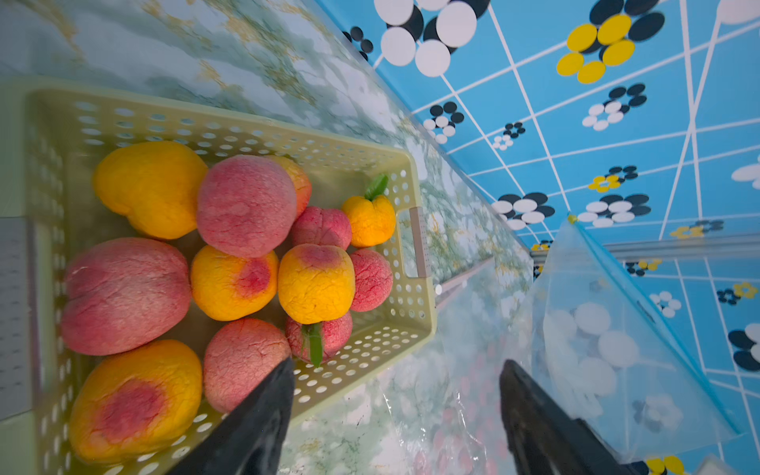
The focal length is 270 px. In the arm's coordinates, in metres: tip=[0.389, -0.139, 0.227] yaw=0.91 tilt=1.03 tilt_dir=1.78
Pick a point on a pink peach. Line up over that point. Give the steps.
Pink peach: pixel (242, 362)
Spot straight below the gripper: (229, 331)
Error right in the picture ≈ 0.007 m
Error up in the picture ≈ -0.020 m
Picture right, in the arm's axes = (cos(yaw), sin(yaw)) = (cos(0.91), sin(0.91)) = (0.614, 0.790)
Picture up, in the arm's axes = (-sin(yaw), cos(yaw)) = (-0.790, 0.614)
Move = error right · picture right + error up · picture up = 0.007 · (0.614, 0.790) + (-0.020) · (-0.790, 0.614) = (0.020, -0.007) m
Target = tip + move = (0.389, -0.139) + (0.020, -0.007) = (0.409, -0.146) m
Length of the move = √(0.020² + (-0.007)²) = 0.021 m
Lined up already (within 0.02 m)? 0.021 ≥ 0.02, so no
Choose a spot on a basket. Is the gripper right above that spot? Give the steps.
Basket: pixel (230, 128)
Spot straight below the gripper: (229, 331)
Error right in the picture ≈ -0.029 m
Error up in the picture ≈ 0.142 m
Picture right, in the arm's axes = (cos(yaw), sin(yaw)) = (cos(0.91), sin(0.91)) = (0.614, 0.790)
Picture up, in the arm's axes = (-sin(yaw), cos(yaw)) = (-0.790, 0.614)
Move = error right · picture right + error up · picture up = -0.029 · (0.614, 0.790) + 0.142 · (-0.790, 0.614) = (-0.130, 0.064) m
Target = tip + move = (0.389, -0.139) + (-0.130, 0.064) = (0.259, -0.075) m
Length of the move = √((-0.130)² + 0.064²) = 0.145 m
Lined up (within 0.02 m)? 0.145 ≥ 0.02, so no
